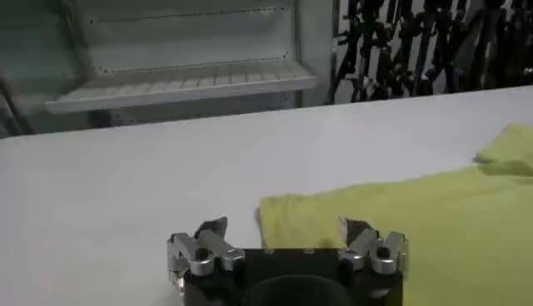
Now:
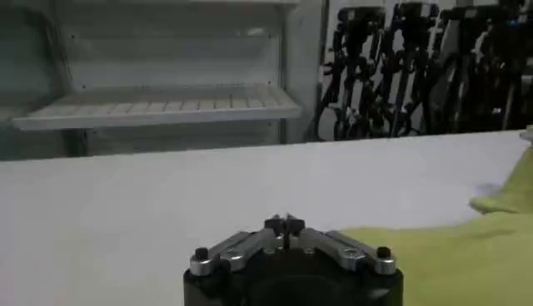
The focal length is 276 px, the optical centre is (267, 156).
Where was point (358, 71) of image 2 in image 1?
[375, 38]
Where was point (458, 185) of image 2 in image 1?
[475, 138]
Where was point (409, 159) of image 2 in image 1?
[425, 116]
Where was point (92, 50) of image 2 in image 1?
[110, 34]
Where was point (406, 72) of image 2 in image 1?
[427, 36]
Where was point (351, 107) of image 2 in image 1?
[368, 76]
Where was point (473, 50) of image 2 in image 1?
[503, 6]
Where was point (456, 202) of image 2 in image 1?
[472, 152]
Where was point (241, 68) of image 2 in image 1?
[255, 43]
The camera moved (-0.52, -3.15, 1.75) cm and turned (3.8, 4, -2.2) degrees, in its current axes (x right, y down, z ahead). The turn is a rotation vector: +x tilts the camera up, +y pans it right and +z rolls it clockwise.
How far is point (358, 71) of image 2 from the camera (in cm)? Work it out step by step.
In image 1: (375, 38)
Lens distortion: small
Corrected for the turn = (375, 38) rotated by (-3.8, -4, 2.2) degrees = (355, 65)
Parallax in y = 65 - 71 = -6 px, too small to triangulate
Depth ~ 102.7 cm
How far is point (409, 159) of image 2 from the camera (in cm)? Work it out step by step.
In image 1: (425, 116)
Lens distortion: small
Corrected for the turn = (425, 116) rotated by (-3.8, -4, 2.2) degrees = (400, 141)
Parallax in y = 141 - 159 = -18 px
Pixels from centre = 141 - 156 = -15 px
Depth = (focal length * move down - pixels from centre * move ahead) / parallax = (276 * (-3.15) - (-15) * 1.75) / (-18) = (-869.4 - (-26.25)) / (-18) = -843.15 / (-18) = 46.8 cm
